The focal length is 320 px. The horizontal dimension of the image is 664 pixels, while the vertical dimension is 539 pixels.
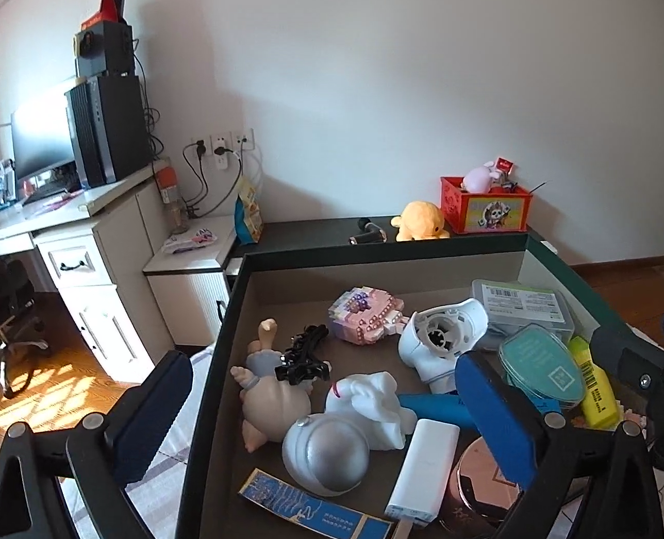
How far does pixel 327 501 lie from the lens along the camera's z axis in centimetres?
13.0

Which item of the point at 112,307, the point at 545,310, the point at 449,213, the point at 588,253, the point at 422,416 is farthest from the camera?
the point at 588,253

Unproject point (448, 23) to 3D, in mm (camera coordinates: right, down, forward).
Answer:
(460, -940, 888)

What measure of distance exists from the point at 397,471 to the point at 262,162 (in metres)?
1.174

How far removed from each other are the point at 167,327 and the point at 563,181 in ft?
6.155

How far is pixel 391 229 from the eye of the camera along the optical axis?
3.681 ft

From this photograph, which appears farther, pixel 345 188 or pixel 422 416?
pixel 345 188

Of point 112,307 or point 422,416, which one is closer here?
point 422,416

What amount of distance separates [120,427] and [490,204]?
1204 mm

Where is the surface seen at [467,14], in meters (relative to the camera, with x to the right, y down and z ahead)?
(0.550, -0.998, 0.860)

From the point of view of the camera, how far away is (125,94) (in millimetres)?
800

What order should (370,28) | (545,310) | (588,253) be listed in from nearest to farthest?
1. (545,310)
2. (370,28)
3. (588,253)

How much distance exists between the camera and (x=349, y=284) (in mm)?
283

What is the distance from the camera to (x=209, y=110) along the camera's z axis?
3.392 ft

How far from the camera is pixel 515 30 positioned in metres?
0.873

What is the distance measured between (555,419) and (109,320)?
44.42 inches

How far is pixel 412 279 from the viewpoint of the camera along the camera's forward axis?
0.287m

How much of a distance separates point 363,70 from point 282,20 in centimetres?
35.9

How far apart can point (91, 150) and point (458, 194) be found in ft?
4.171

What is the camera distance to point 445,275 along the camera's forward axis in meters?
0.289

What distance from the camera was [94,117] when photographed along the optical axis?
0.702 metres

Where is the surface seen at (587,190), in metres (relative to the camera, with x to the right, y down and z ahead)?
(1.346, -0.397, 1.222)

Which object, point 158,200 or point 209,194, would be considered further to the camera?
point 209,194
